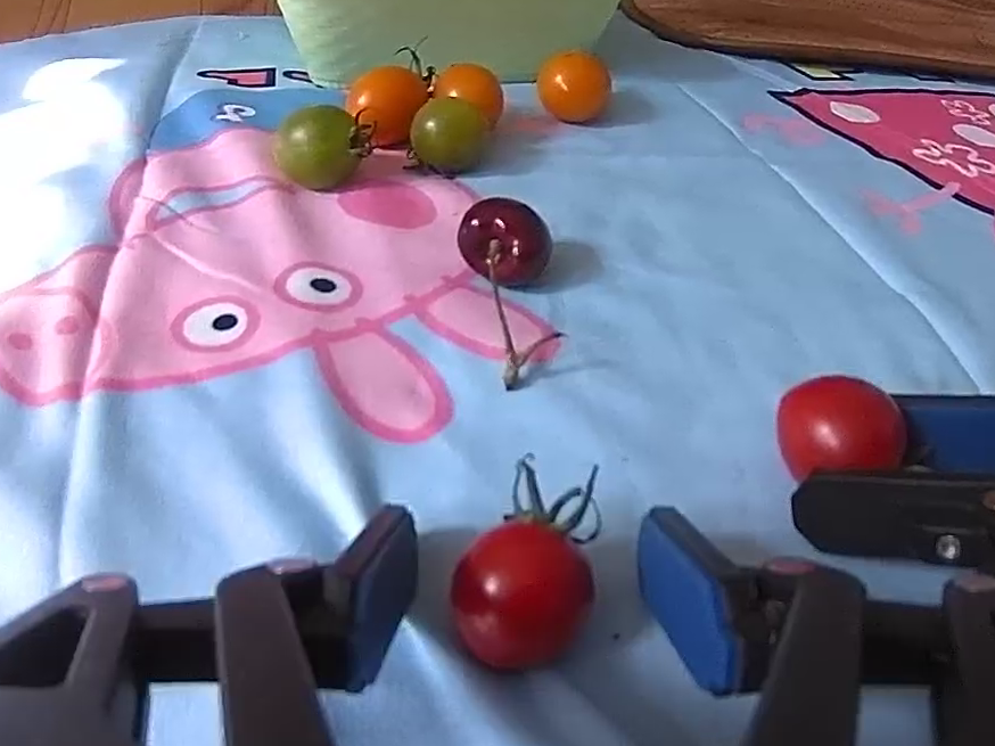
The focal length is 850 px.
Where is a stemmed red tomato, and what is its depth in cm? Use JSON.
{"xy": [521, 593], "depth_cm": 13.8}
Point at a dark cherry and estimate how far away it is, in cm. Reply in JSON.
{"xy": [504, 240], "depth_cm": 23.2}
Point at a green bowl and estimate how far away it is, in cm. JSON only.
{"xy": [451, 5], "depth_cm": 34.0}
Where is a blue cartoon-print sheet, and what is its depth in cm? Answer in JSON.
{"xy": [747, 255], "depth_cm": 26.7}
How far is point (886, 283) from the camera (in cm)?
26.3
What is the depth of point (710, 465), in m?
0.192
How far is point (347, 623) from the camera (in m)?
0.098
